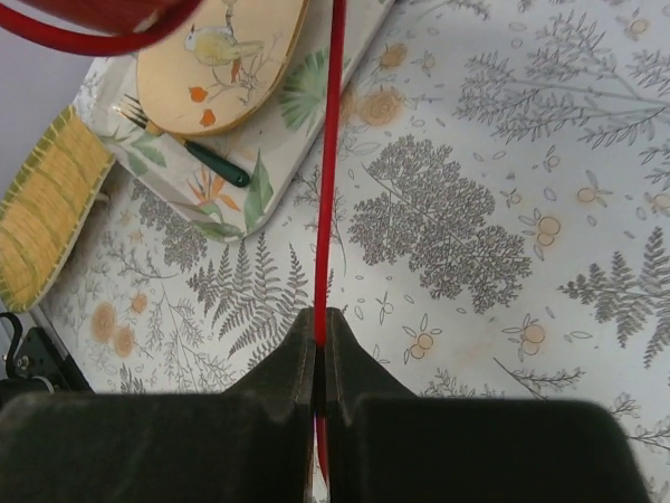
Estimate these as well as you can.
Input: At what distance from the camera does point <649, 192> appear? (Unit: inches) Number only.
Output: 8.8
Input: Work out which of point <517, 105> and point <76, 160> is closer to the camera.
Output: point <517, 105>
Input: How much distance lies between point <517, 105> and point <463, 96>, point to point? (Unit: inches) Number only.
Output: 1.4
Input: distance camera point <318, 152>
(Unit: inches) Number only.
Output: 13.1
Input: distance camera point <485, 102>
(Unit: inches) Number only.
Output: 10.9
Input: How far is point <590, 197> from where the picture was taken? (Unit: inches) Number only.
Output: 9.3
